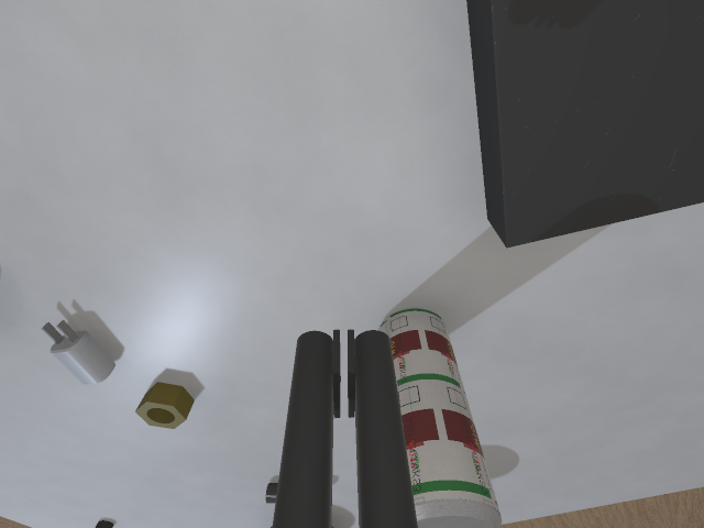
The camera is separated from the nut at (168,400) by 0.306 metres.
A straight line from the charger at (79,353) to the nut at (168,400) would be 0.080 metres long.
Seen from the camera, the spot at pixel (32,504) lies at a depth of 0.476 metres.
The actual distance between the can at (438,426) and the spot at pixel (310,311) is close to 0.124 metres.
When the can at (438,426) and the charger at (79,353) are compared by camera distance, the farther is the charger.
